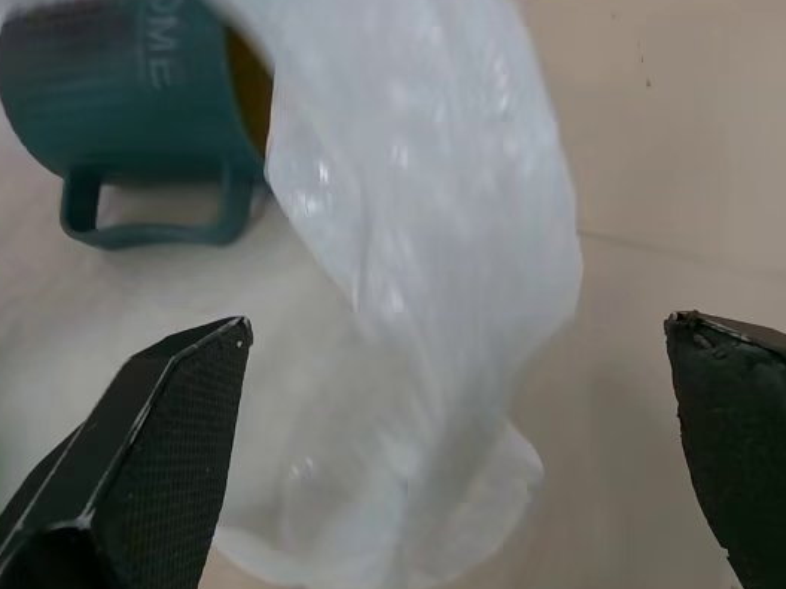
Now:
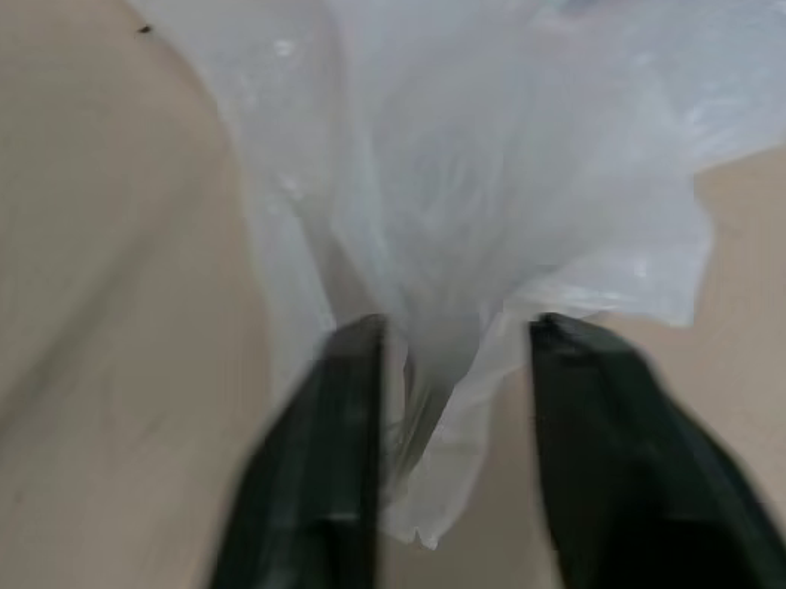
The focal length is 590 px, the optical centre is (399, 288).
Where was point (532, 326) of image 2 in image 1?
on the gripper
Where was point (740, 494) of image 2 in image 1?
on the gripper
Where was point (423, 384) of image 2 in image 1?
moved
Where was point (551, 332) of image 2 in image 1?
on the gripper
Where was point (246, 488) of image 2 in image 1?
on the gripper
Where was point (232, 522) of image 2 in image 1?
on the gripper
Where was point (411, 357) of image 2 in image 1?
moved
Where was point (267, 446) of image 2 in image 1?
on the gripper
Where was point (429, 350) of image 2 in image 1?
moved
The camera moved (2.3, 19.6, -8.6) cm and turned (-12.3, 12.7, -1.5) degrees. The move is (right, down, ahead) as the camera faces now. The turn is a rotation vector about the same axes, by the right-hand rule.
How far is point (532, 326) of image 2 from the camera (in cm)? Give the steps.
In image 1: it moves with the camera, so can't triangulate
Depth by eye ~ 9.5 cm
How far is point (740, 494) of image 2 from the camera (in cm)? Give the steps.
In image 1: it moves with the camera, so can't triangulate
Depth by eye ~ 6.5 cm
